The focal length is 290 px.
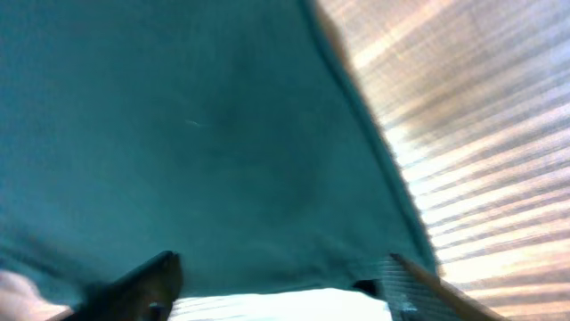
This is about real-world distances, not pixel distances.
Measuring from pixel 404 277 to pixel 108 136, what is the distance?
183 mm

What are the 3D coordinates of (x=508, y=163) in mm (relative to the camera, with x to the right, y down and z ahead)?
(85, 2, 108)

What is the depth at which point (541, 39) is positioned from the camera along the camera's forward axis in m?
0.087

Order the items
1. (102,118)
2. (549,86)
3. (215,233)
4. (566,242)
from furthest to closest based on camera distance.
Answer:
(215,233)
(102,118)
(566,242)
(549,86)

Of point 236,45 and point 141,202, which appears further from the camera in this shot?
point 141,202

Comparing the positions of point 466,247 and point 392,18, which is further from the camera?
point 466,247

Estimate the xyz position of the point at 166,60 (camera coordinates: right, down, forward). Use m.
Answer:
(-0.054, -0.046, 0.133)

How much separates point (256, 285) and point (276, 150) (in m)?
0.122

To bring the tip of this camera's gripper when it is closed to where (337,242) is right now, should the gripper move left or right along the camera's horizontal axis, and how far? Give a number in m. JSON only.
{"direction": "right", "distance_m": 0.030}

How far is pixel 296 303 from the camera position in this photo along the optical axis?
20.4 cm

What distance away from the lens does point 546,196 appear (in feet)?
0.356

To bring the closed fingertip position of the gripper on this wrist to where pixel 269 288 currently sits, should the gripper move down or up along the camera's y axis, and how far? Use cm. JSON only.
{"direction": "down", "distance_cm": 5.8}

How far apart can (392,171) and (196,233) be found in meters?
0.141

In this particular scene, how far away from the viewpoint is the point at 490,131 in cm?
10.5

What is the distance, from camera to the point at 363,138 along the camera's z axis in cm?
12.0

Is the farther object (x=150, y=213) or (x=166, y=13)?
(x=150, y=213)

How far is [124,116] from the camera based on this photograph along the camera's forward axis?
0.542 ft

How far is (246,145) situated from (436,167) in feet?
0.283

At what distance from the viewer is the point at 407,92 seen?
4.28 inches

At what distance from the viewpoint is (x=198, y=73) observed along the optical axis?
0.428 ft

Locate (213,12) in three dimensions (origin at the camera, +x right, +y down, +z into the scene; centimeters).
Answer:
(-2.7, -5.7, 11.2)

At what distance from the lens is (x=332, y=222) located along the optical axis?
150 mm

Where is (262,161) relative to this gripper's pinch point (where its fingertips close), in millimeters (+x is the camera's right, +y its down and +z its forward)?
(-10, -34, 51)

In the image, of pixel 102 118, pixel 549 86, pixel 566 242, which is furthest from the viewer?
pixel 102 118

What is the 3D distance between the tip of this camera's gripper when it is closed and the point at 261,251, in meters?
0.096

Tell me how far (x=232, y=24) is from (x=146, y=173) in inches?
4.68
